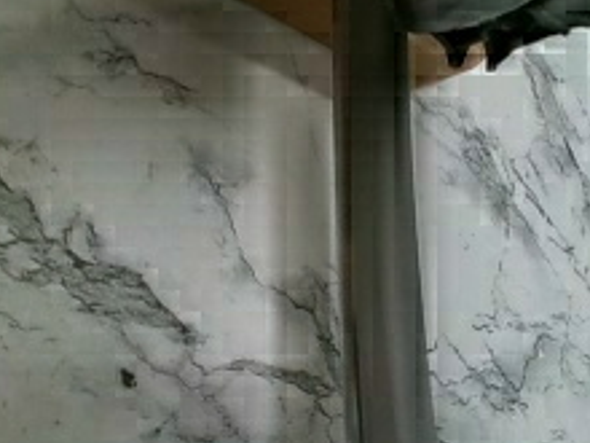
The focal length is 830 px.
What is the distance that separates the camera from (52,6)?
6.81 inches

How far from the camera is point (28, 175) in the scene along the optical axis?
16.5 centimetres

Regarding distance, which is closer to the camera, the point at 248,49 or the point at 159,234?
the point at 159,234

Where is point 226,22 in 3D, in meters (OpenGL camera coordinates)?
(-0.017, 0.048, -0.200)

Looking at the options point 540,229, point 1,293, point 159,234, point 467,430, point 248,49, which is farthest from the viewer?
point 540,229

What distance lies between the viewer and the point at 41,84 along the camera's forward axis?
16.9 centimetres

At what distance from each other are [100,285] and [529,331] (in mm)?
143

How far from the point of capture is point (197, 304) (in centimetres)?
18.4

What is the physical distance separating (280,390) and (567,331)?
0.12 meters

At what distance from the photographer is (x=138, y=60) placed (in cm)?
18.3

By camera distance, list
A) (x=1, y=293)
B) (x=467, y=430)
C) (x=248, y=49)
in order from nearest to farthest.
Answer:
1. (x=1, y=293)
2. (x=248, y=49)
3. (x=467, y=430)

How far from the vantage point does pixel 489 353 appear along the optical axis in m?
0.24

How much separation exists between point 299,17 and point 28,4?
2.63 inches

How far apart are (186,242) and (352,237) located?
0.125 ft

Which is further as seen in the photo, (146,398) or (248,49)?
(248,49)

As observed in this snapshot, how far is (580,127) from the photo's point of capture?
291 mm

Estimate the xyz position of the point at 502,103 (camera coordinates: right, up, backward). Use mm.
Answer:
(68, 38, -265)

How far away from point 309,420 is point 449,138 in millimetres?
97

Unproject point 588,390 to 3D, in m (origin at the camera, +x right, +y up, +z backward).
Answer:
(0.096, -0.056, -0.270)

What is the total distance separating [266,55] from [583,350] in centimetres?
14.9

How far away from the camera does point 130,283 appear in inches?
6.89

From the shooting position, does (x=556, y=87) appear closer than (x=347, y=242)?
No

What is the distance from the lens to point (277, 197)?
0.20 m
